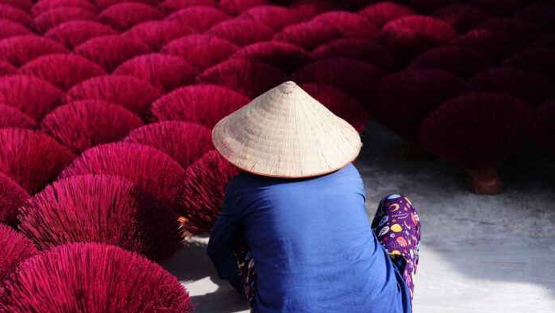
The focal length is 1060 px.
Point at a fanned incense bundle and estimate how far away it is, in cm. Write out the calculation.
Location: (100, 217)
Edges: (22, 207), (178, 228)
Span in the image = √((178 − 22)² + (228 − 207)²) = 157 px
Real span ≈ 47.0 cm
Distance = focal length × real span ÷ span in the image = 1060 × 47.0 ÷ 157 = 317.3 cm
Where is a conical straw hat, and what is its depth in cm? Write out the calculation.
Location: (286, 136)
Edges: (214, 131), (359, 140)
Span in the image = √((359 − 214)² + (140 − 131)²) = 145 px
Real span ≈ 39.7 cm
Distance = focal length × real span ÷ span in the image = 1060 × 39.7 ÷ 145 = 290.2 cm
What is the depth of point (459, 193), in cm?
404.5
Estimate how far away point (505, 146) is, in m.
3.866
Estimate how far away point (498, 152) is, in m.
3.875
